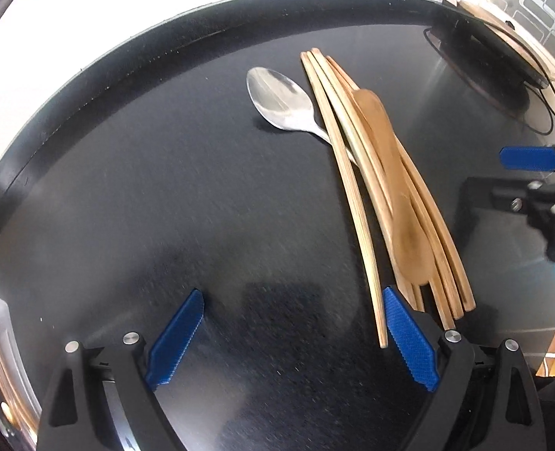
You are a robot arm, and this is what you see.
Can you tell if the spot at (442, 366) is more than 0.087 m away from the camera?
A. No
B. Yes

A

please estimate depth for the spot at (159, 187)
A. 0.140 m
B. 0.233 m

A

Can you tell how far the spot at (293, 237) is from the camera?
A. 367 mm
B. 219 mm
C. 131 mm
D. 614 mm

C

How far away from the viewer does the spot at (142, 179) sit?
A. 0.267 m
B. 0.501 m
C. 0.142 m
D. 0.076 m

C

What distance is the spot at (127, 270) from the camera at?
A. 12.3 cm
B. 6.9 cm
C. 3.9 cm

A

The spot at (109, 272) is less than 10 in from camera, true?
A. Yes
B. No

A

